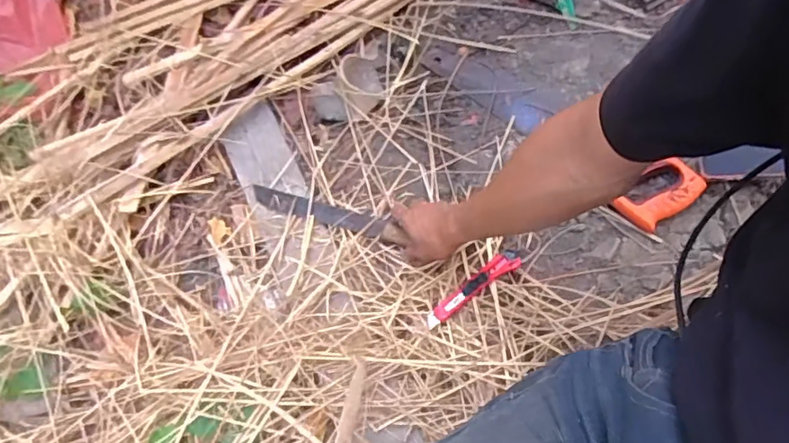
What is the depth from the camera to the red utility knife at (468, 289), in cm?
79.7
